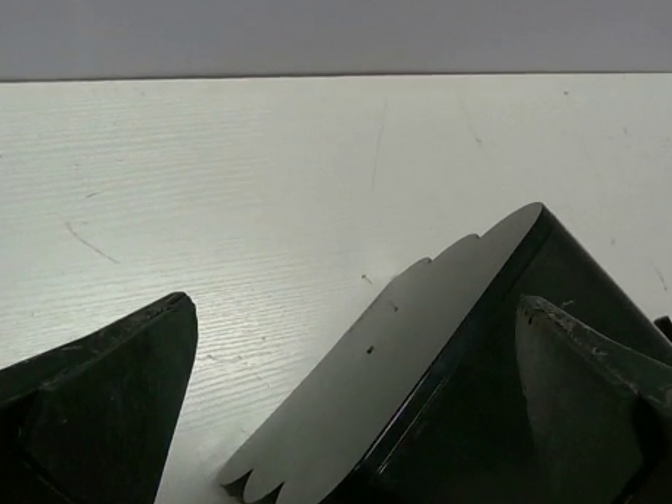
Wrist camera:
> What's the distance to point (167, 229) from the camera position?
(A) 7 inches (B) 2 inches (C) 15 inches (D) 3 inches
(C) 15 inches
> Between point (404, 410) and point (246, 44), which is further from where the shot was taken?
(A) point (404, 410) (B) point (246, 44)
(B) point (246, 44)
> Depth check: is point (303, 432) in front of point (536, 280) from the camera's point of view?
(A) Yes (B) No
(B) No
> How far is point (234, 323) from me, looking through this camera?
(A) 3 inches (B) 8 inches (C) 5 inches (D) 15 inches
(D) 15 inches
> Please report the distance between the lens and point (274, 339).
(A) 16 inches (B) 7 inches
(A) 16 inches
